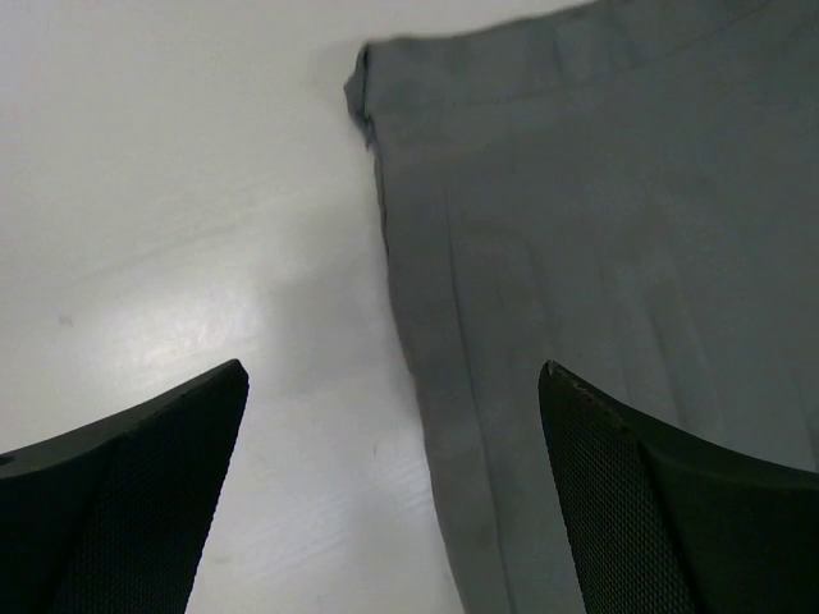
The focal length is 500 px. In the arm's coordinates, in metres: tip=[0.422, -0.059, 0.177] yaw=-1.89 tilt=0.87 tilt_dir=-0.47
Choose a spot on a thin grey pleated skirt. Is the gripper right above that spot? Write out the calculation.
Thin grey pleated skirt: pixel (598, 169)
Going straight down, the gripper lands at: (355, 331)
Offset right in the image ~ 0.157 m
Offset up in the image ~ 0.106 m
Image right, in the arm's axes = (cos(yaw), sin(yaw)) = (cos(-1.89), sin(-1.89)) = (-0.314, -0.949)
Image up, in the arm's axes = (-sin(yaw), cos(yaw)) = (0.949, -0.314)
Move = offset right * image right + offset up * image up = 0.157 * (-0.314, -0.949) + 0.106 * (0.949, -0.314) = (0.051, -0.182) m
Target = tip + move = (0.422, -0.059) + (0.051, -0.182) = (0.473, -0.241) m
Length of the move = sqrt(0.051**2 + (-0.182)**2) = 0.189 m
Lined up (within 0.02 m)? 0.189 >= 0.02, so no
